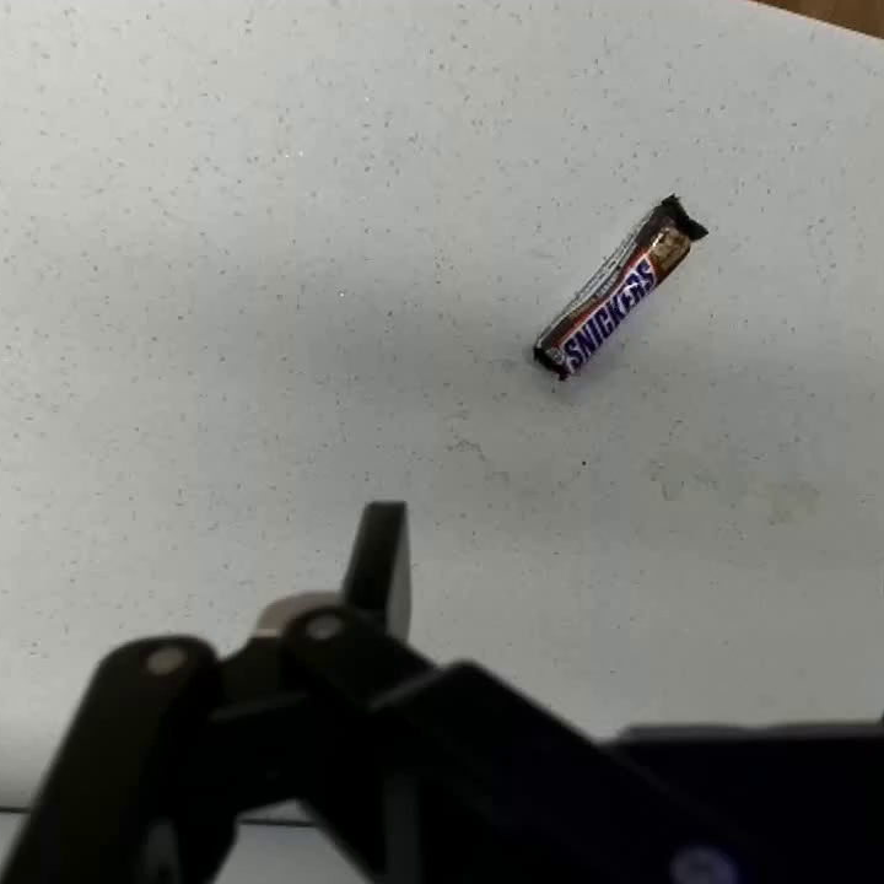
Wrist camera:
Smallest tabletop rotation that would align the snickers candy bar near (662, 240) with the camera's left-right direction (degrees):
47 degrees
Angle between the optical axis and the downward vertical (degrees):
26 degrees
